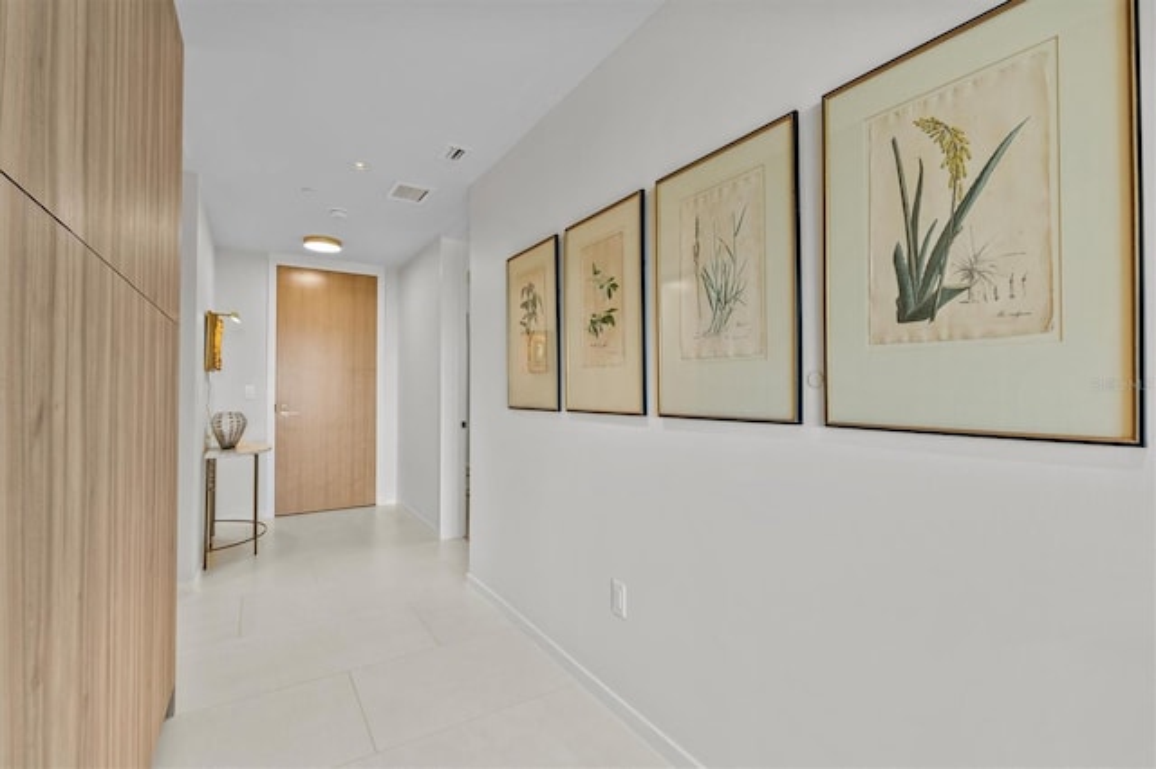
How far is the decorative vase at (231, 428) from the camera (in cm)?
403.1
